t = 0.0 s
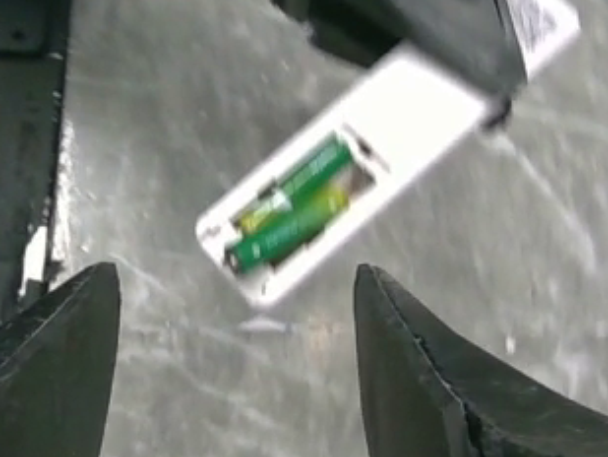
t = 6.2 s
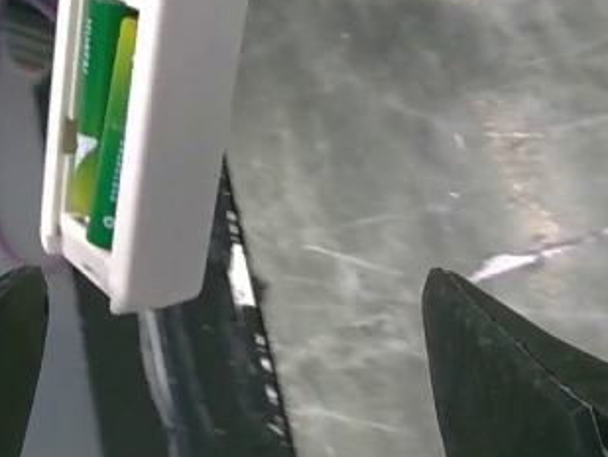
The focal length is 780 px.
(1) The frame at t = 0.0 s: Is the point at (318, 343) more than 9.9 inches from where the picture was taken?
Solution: yep
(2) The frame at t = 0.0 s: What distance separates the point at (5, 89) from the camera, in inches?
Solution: 17.2 inches
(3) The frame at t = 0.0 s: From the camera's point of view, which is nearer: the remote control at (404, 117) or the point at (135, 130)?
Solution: the remote control at (404, 117)
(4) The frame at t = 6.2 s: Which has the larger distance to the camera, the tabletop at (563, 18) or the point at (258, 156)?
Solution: the point at (258, 156)
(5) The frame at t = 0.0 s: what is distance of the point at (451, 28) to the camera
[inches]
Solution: 10.0 inches
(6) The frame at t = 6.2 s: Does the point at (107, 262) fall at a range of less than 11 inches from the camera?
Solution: yep
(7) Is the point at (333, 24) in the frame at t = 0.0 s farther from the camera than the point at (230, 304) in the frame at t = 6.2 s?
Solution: nope
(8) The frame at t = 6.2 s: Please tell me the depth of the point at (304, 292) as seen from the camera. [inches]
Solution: 13.9 inches
